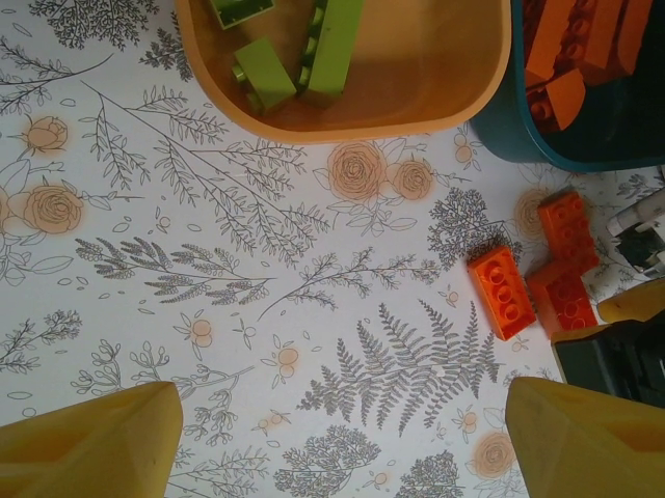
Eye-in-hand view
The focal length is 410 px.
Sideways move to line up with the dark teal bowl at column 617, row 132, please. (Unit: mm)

right by 213

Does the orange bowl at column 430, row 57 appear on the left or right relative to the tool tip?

right

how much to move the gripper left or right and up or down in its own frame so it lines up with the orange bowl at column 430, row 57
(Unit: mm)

right by 58; up by 70

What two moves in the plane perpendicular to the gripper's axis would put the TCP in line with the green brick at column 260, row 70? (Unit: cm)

left by 4.1; up by 6.5

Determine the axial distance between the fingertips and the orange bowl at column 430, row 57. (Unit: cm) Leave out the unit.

21.8

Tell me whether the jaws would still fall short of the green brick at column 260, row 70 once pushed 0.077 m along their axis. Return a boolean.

True

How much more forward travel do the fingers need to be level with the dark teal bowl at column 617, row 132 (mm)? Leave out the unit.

247

